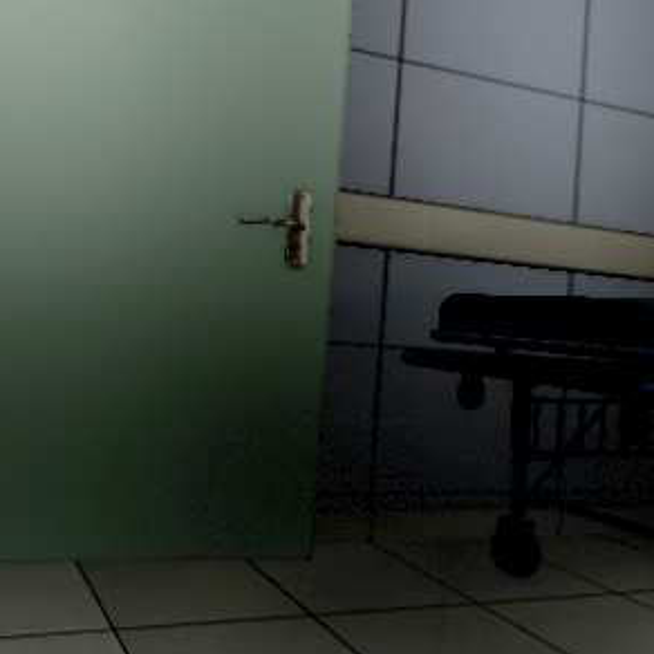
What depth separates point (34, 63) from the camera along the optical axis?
172 cm

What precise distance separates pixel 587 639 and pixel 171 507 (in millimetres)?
1066

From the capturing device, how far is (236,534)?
2.04 metres

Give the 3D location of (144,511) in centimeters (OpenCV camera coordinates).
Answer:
(-50, 50, 192)

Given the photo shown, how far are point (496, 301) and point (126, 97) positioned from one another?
1.15m

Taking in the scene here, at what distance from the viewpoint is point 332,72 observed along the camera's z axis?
2.10 m

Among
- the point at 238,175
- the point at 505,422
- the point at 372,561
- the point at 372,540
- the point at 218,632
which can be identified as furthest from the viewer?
the point at 505,422

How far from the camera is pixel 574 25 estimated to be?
2893 mm

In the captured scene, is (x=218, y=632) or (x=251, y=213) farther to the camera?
(x=251, y=213)

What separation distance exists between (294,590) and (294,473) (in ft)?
1.02

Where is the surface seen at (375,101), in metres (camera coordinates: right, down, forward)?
(0.14, -0.76, 2.46)

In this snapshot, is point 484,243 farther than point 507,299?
Yes

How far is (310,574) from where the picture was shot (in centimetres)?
211

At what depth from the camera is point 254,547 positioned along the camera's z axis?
2064 millimetres

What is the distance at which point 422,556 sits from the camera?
2429 millimetres

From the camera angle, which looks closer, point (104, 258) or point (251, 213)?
point (104, 258)

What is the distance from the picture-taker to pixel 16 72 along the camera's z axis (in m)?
1.70

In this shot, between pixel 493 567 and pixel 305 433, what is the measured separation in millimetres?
768

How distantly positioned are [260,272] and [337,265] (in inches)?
17.2

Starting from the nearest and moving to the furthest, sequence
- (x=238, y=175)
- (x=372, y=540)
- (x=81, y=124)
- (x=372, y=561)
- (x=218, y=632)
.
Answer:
(x=218, y=632), (x=81, y=124), (x=238, y=175), (x=372, y=561), (x=372, y=540)

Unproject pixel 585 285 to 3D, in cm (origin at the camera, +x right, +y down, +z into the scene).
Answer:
(93, -17, 298)

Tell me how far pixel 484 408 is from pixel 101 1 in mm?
1880

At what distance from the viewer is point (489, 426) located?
2770 millimetres
